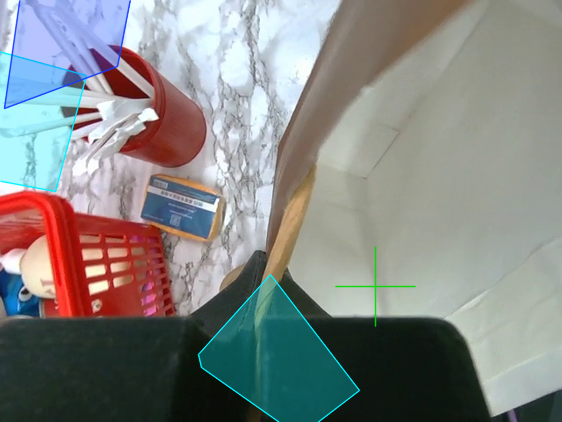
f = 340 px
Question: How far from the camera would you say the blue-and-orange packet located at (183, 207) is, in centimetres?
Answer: 46.3 centimetres.

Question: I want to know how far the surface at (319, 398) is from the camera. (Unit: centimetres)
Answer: 2.9 centimetres.

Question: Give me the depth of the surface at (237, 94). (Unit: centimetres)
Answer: 48.8 centimetres.

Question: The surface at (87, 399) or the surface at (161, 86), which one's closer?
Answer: The surface at (87, 399).

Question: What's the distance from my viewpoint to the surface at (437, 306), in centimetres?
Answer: 34.7 centimetres.

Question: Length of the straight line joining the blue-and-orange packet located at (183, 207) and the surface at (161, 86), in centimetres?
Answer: 16.4 centimetres.

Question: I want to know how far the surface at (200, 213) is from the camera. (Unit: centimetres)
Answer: 46.2 centimetres.

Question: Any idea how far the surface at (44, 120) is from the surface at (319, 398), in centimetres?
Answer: 63.3 centimetres.

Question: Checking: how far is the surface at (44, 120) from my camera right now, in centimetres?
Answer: 51.9 centimetres.

